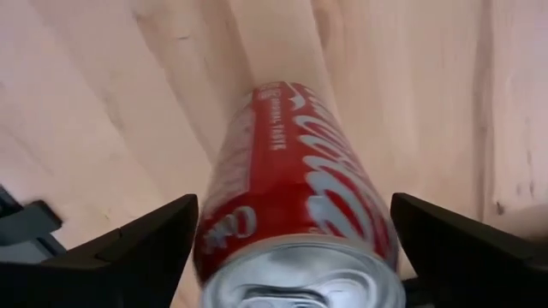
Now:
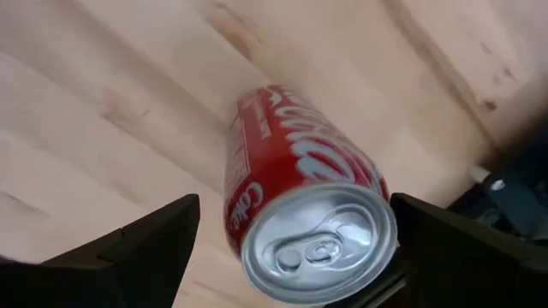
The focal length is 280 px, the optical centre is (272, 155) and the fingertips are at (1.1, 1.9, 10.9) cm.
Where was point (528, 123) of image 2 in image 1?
[529, 238]
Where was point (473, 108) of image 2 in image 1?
[485, 204]
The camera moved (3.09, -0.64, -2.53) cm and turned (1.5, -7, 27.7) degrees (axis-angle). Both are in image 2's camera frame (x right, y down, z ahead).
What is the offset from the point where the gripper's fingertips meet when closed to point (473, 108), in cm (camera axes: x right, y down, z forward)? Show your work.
In image 1: (485, 204)
Lens distortion: small
Without the rotation = (485, 204) rotated by (-1.5, 7, -27.7) degrees = (544, 92)
Parallax in x = 544 − 473 = 71 px
Pixels from centre = 544 − 272 = 272 px
Depth = (focal length × move right − pixels from centre × move ahead) / parallax = (280 × 3.09 − 272 × (-2.53)) / 71 = (865.2 − (-688.16)) / 71 = 1553.36 / 71 = 21.9 cm
Right of the camera ≈ 15.9 cm
Down from the camera ≈ -3.7 cm
From the fingertips = (right, down, depth) − fingertips = (15.9, -3.7, 21.9) − (1.1, 1.9, 10.9) = (14.8, -5.6, 11.0) cm
If I closed now, would that point be between the fingertips? no
